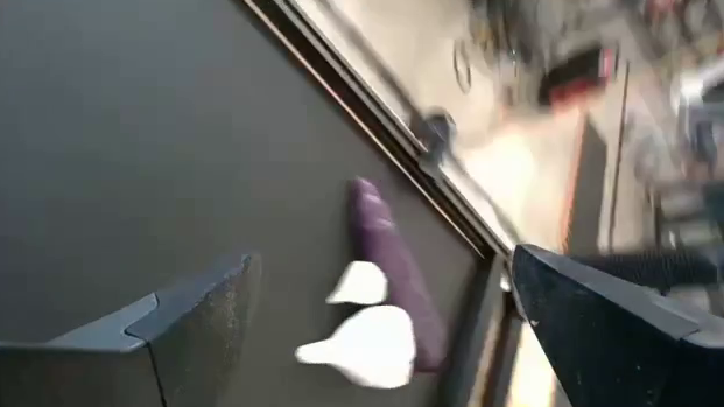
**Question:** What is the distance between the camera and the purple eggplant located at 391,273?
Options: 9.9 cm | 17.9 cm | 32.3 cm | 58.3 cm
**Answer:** 32.3 cm

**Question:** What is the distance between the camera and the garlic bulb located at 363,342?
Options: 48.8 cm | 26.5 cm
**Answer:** 26.5 cm

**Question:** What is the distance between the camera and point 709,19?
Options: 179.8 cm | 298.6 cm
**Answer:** 298.6 cm

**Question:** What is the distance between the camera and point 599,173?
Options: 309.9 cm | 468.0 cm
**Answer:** 309.9 cm

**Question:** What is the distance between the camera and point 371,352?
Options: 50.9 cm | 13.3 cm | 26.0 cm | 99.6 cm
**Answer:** 26.0 cm

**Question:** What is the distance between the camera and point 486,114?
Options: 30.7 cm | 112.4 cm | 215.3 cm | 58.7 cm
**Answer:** 215.3 cm

